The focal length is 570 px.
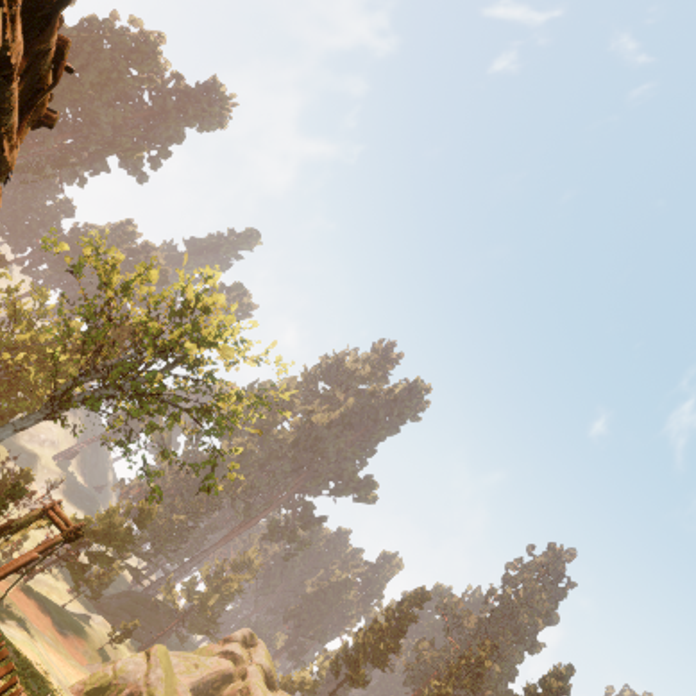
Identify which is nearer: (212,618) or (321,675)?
(321,675)

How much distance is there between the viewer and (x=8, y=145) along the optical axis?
9637 millimetres

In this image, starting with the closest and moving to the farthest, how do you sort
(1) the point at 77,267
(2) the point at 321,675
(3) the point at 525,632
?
(1) the point at 77,267 < (2) the point at 321,675 < (3) the point at 525,632

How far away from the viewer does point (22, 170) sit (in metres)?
80.3

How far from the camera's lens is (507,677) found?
7074cm

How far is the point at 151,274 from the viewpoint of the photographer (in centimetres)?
2639

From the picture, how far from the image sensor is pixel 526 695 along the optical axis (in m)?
47.2

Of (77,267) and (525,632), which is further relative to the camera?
(525,632)

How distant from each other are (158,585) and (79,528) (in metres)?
70.7

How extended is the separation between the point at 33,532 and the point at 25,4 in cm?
8698

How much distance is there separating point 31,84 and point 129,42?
81.9 m

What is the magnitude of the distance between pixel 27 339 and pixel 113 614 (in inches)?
1819

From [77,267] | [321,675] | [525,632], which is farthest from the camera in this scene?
[525,632]

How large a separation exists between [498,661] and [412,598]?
18.0 meters

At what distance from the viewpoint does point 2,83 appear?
26.8 ft

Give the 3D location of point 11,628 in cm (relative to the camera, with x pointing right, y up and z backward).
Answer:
(-1872, -1618, -3565)

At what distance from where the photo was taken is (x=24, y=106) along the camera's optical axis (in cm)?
1008

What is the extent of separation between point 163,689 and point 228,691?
13385mm

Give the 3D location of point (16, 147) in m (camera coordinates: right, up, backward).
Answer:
(-5.38, 3.34, -10.54)

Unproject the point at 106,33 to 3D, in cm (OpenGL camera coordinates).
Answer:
(-2946, 3986, -7841)

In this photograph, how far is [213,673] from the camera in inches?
1890

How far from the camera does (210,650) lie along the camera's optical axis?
53.6 metres
